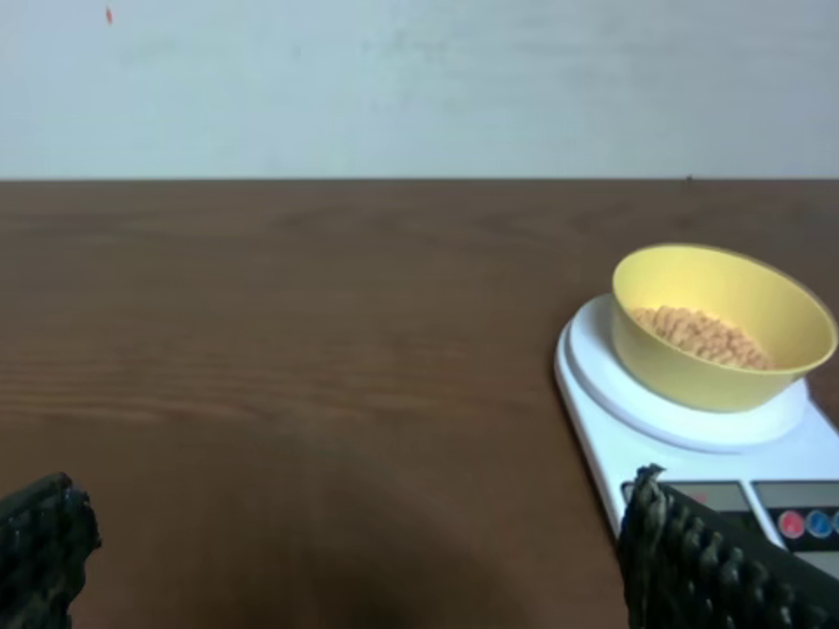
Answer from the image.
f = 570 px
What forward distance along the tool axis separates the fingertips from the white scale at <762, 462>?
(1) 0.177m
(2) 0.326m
(1)
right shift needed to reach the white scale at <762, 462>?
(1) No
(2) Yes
(2)
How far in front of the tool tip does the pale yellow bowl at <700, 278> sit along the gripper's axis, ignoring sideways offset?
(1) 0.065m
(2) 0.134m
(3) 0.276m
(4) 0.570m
(3)
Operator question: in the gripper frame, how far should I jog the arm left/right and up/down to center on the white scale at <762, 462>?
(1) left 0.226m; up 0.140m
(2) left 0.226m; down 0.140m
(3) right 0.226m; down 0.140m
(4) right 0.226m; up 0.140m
(3)
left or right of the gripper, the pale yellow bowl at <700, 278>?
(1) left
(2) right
(2)
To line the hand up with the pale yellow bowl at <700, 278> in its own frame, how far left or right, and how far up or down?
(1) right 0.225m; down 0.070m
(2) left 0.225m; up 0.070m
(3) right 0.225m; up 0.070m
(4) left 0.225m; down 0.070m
(1)
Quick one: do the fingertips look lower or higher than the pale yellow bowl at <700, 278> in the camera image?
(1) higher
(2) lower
(2)
